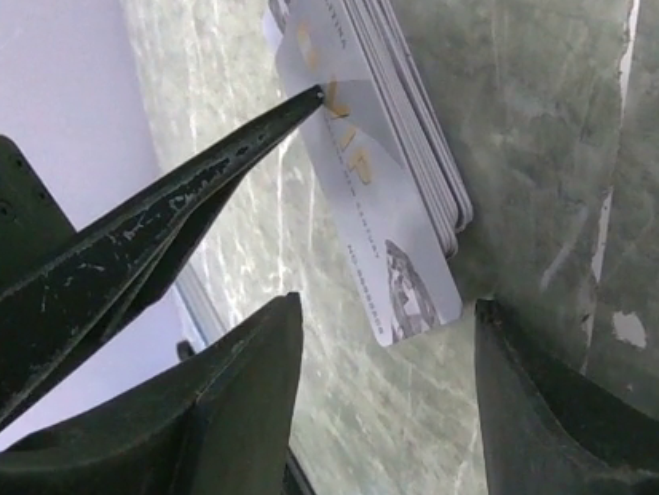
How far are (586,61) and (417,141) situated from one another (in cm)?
4.7

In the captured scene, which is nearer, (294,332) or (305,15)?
(294,332)

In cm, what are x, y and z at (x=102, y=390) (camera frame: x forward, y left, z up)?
(74.5, 22.8, -14.5)

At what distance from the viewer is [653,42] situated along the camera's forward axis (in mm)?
87

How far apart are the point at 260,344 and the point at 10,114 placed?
542 mm

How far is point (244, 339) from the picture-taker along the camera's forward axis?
116mm

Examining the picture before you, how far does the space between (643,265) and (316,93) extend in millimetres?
95

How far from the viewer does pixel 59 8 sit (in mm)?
557

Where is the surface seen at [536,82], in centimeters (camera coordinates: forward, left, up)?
(11.3, -3.5, 2.8)

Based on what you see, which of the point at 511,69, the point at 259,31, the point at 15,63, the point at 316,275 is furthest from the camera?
the point at 15,63

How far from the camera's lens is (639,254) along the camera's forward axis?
0.10m

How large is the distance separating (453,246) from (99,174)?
549 millimetres

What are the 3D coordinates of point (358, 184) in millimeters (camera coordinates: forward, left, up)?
(169, -7, 15)

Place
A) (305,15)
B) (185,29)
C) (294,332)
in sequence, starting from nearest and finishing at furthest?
(294,332), (305,15), (185,29)

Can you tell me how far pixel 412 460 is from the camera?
8.97 inches

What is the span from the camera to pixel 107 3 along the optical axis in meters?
0.57

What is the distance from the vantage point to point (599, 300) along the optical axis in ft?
0.38

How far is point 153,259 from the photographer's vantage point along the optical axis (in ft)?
0.51

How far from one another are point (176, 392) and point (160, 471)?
0.03 m

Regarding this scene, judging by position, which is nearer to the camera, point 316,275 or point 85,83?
point 316,275

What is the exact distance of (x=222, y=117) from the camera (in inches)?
13.17

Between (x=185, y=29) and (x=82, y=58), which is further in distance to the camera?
(x=82, y=58)
